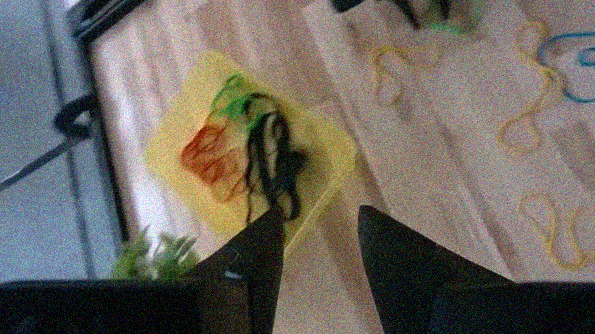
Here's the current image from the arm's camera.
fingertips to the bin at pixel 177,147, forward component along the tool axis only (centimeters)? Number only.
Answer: 36.7
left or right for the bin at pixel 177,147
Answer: left
